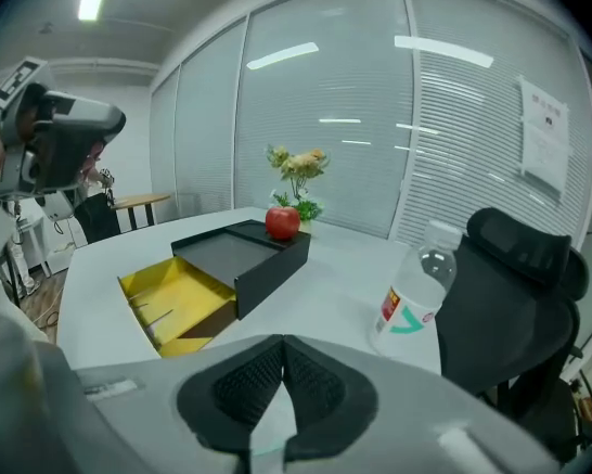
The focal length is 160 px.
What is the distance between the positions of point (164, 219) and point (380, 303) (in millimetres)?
2991

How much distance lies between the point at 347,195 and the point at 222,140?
3.498 ft

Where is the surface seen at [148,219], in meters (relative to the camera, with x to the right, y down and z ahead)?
(-1.756, -0.250, 1.535)

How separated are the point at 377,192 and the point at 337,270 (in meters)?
0.530

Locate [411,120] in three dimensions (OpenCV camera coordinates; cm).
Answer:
(51.2, -52.1, 57.6)

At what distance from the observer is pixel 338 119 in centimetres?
73.8

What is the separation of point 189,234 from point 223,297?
1.317ft

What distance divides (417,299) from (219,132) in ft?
5.099

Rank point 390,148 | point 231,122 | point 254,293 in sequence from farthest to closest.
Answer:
point 231,122 > point 390,148 > point 254,293

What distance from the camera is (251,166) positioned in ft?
3.551

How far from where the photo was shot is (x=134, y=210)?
2065 mm

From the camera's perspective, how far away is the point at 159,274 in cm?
26.1

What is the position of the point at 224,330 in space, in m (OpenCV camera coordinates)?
(-0.103, 0.135, 0.202)

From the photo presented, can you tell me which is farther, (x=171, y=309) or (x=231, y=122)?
(x=231, y=122)

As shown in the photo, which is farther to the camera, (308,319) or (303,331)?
(308,319)

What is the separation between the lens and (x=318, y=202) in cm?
51.0

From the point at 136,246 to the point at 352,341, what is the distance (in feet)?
2.115

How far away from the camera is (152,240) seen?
455mm

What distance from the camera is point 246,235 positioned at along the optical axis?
37.3cm

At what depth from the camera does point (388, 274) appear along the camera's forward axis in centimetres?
41.6

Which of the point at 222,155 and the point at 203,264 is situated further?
the point at 222,155

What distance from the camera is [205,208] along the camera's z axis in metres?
1.491

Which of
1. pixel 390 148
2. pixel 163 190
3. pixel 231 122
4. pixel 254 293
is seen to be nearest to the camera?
pixel 254 293
